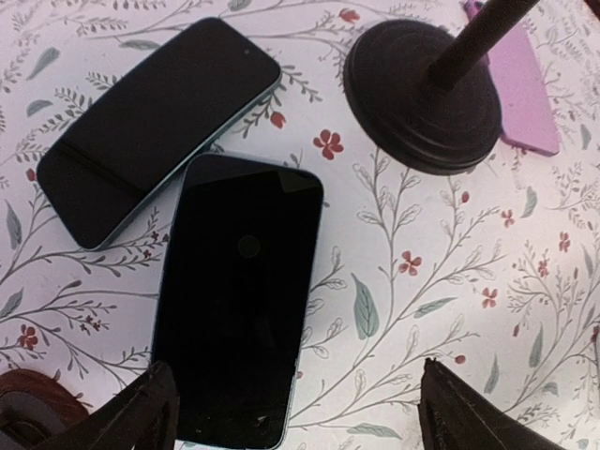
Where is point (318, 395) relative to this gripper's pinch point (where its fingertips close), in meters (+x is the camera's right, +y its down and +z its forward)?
(0.011, 0.039, 0.055)

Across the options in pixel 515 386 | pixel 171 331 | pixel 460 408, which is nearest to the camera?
pixel 460 408

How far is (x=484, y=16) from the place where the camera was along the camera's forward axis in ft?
0.360

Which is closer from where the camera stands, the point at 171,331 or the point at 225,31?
the point at 171,331

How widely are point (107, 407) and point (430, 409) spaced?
0.307 ft

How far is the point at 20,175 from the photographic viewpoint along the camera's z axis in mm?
145

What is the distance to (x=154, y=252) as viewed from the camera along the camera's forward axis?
0.150 meters

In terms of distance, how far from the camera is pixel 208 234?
14.7 cm

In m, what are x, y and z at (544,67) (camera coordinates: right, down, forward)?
(0.235, -0.145, 0.217)

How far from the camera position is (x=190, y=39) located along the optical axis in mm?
163

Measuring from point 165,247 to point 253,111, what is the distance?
0.287 ft

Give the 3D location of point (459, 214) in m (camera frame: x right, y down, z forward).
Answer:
(0.098, -0.004, 0.176)

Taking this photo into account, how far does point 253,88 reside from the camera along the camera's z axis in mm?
162

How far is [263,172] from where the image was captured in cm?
15.6

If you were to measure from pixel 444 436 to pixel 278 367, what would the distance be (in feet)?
0.278

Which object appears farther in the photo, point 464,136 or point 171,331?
point 464,136

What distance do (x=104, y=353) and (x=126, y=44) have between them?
0.188m

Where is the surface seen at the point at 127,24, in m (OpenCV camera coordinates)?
(-0.117, -0.134, 0.170)

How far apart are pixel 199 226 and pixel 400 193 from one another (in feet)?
0.358

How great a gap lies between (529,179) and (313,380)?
0.653ft

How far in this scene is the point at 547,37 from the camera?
229mm

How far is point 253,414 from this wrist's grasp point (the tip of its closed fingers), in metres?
0.063

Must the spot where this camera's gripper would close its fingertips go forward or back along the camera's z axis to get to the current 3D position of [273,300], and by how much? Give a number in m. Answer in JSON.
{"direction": "forward", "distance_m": 0.053}

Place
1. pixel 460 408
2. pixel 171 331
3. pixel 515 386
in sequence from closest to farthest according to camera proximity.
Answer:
pixel 460 408, pixel 171 331, pixel 515 386

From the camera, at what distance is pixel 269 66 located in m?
0.165

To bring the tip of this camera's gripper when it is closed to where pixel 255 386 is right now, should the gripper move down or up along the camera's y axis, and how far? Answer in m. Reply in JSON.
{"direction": "down", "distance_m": 0.027}

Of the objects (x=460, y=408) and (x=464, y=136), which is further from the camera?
(x=464, y=136)
